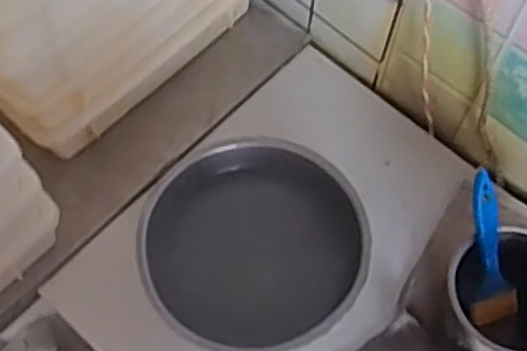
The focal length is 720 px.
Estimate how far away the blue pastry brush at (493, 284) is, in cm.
62.8
